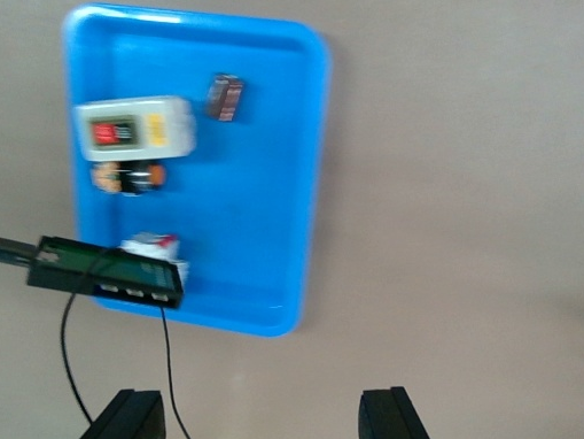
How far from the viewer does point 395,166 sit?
45.9 cm

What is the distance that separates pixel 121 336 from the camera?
1.907 ft

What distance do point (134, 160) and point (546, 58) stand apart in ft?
1.347

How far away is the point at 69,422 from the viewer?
64.6cm

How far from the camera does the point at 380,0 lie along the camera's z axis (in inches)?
16.45

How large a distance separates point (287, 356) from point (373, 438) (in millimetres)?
439

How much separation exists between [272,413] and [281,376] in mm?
62

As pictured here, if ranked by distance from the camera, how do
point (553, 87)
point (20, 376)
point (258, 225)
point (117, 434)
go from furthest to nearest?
point (20, 376) > point (258, 225) > point (553, 87) > point (117, 434)

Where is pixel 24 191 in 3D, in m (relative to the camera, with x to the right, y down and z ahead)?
(-0.325, -0.034, 0.538)

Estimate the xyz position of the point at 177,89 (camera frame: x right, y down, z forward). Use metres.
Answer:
(-0.120, -0.136, 0.471)

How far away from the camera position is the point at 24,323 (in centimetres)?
60.1

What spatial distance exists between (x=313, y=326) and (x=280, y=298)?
54 millimetres

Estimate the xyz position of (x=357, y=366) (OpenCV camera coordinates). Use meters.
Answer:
(0.080, 0.180, 0.538)

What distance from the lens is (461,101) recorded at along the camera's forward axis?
1.416 ft

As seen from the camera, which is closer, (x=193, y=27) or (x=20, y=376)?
(x=193, y=27)

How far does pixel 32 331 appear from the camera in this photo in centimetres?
60.4

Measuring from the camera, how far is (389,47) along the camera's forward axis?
0.428m

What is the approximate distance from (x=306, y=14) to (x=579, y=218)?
0.337 m

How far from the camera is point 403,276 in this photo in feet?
1.620

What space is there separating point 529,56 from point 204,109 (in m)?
0.316

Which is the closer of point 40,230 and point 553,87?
point 553,87

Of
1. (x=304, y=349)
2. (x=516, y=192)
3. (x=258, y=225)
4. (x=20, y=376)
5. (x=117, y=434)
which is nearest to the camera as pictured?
(x=117, y=434)
